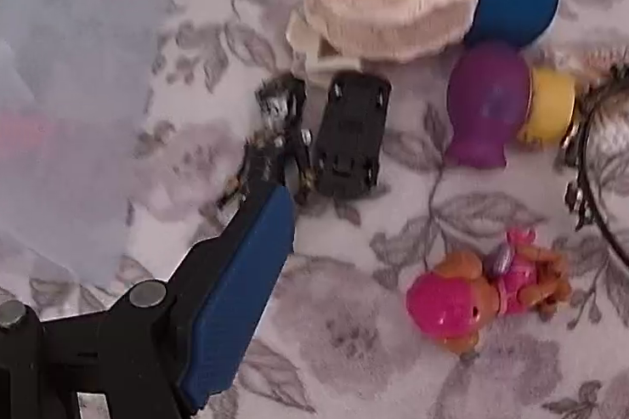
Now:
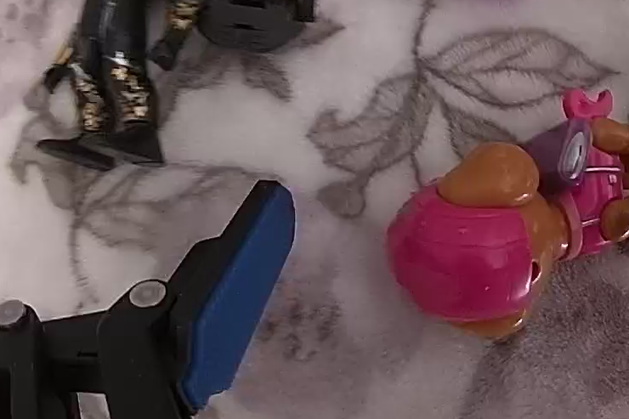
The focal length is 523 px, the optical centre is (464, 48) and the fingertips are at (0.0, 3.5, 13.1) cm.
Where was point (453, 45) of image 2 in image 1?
[451, 201]
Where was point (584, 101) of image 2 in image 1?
[518, 233]
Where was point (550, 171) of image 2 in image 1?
[490, 266]
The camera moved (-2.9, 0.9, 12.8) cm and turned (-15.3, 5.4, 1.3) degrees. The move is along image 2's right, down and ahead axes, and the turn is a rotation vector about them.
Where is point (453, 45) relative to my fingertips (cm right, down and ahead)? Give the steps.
Match in image 1: (451, 201)
Lens distortion: small
With the camera's turn undone = (451, 201) rotated by (15.3, -5.4, -1.3) degrees = (404, 58)
Disparity in x = 404 - 453 = -49 px
Pixels from centre = 404 - 464 = -60 px
Depth = (focal length * move right - pixels from centre * move ahead) / disparity = (523 * (-2.9) - (-60) * 12.8) / (-49) = (-1516.7 - (-768)) / (-49) = -748.7 / (-49) = 15.3 cm
Right of the camera = (x - centre x) * depth / focal length = (453 - 464) * 15.3 / 523 = -0.3 cm
Down from the camera = (y - centre y) * depth / focal length = (45 - 48) * 15.3 / 523 = -0.1 cm
Offset = (right, down, depth) - fingertips = (-0.3, -0.1, 15.3) - (0.0, 3.5, 13.1) = (-0.3, -3.6, 2.2) cm
Between the fingers? no
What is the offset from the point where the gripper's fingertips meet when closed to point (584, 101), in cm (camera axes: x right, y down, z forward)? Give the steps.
Match in image 1: (518, 233)
Lens distortion: small
With the camera's turn undone = (518, 233) rotated by (15.3, -5.4, -1.3) degrees = (469, 85)
Disparity in x = 469 - 584 = -115 px
Pixels from centre = 469 - 464 = 5 px
Depth = (focal length * move right - pixels from centre * move ahead) / disparity = (523 * (-2.9) - 5 * 12.8) / (-115) = (-1516.7 - 64) / (-115) = -1580.7 / (-115) = 13.7 cm
Right of the camera = (x - centre x) * depth / focal length = (584 - 464) * 13.7 / 523 = 3.1 cm
Down from the camera = (y - centre y) * depth / focal length = (101 - 48) * 13.7 / 523 = 1.4 cm
Offset = (right, down, depth) - fingertips = (3.1, 1.4, 13.7) - (0.0, 3.5, 13.1) = (3.1, -2.1, 0.6) cm
Between the fingers? no
